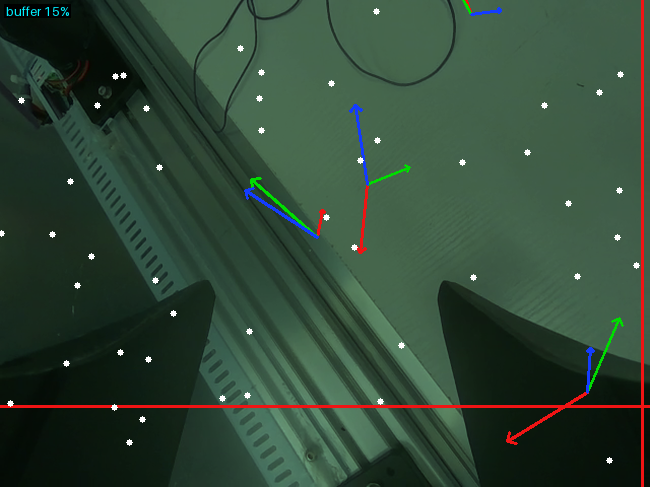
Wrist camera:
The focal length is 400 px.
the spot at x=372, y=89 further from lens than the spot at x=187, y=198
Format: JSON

{"result": false}

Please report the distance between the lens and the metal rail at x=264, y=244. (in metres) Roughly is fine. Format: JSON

{"result_m": 0.34}

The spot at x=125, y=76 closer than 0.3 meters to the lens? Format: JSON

{"result": false}

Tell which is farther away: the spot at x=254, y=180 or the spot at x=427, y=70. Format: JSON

{"result": "spot at x=254, y=180"}

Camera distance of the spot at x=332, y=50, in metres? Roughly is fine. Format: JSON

{"result_m": 0.33}

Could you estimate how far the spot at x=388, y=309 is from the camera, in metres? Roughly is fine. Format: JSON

{"result_m": 0.30}

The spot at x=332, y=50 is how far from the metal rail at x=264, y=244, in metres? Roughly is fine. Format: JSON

{"result_m": 0.17}

